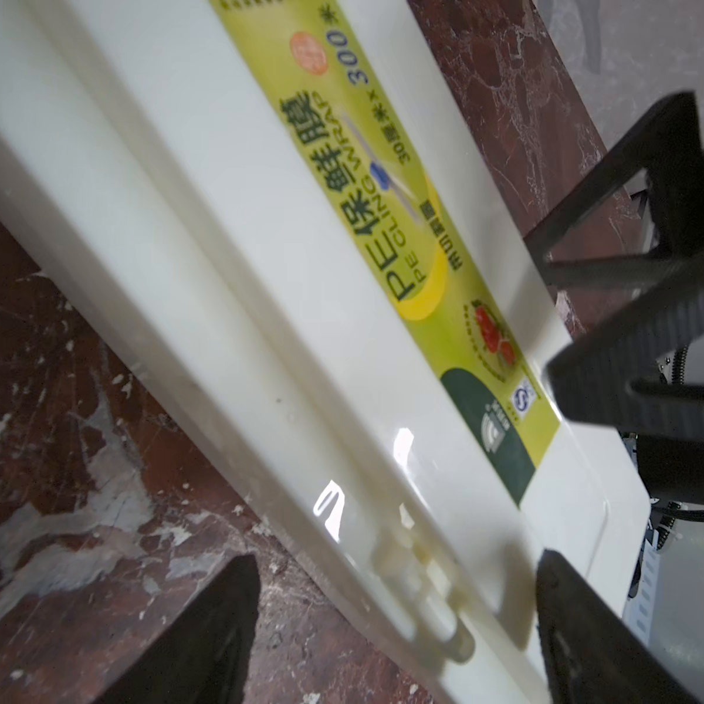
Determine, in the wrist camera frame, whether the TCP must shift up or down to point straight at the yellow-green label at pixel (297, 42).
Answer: Up
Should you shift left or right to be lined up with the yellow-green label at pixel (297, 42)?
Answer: Left
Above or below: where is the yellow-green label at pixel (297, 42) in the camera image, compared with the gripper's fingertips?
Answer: Above
